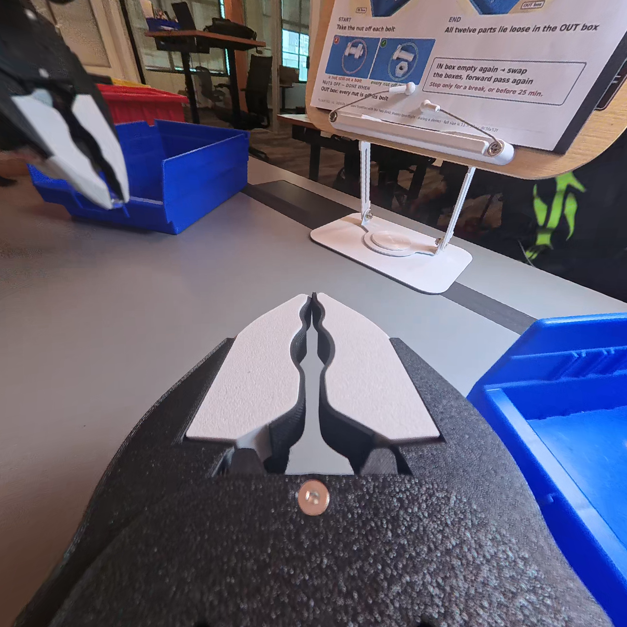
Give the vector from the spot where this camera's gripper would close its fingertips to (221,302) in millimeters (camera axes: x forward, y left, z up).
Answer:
(149, 102, 4)

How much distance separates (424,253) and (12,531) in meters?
0.47

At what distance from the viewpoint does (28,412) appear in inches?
7.37

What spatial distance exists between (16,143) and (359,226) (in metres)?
0.41

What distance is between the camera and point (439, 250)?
1.327 ft

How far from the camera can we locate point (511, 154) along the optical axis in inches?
9.52

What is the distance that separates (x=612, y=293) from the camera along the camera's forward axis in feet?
4.45

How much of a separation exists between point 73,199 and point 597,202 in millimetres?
1585

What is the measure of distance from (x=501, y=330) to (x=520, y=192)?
1.33 meters

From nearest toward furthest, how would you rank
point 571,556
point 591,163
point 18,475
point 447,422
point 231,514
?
point 231,514 → point 447,422 → point 571,556 → point 18,475 → point 591,163

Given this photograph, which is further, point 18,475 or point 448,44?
point 448,44

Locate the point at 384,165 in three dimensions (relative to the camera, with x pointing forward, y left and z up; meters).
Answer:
(1.719, -0.466, 0.966)

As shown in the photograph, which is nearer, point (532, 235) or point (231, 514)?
point (231, 514)

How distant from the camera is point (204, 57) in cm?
491.1

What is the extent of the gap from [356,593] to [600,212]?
5.127ft

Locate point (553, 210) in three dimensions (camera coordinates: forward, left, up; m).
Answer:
(1.157, -1.054, 0.455)

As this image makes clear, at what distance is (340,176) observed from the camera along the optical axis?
2112 mm

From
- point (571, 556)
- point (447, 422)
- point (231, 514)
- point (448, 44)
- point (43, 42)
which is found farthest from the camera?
point (448, 44)

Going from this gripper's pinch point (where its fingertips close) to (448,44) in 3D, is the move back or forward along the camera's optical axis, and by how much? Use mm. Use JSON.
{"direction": "forward", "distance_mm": 112}

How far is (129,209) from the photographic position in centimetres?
36.6

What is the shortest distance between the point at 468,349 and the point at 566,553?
6.48 inches

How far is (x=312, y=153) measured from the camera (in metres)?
2.31

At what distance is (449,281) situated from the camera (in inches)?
14.04

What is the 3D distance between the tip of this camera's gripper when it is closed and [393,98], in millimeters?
290

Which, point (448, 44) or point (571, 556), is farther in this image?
point (448, 44)

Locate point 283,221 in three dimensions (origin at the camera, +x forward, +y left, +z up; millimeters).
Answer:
(467, 53, 164)

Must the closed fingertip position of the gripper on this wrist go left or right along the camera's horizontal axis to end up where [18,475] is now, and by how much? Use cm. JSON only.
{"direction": "left", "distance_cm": 17.8}
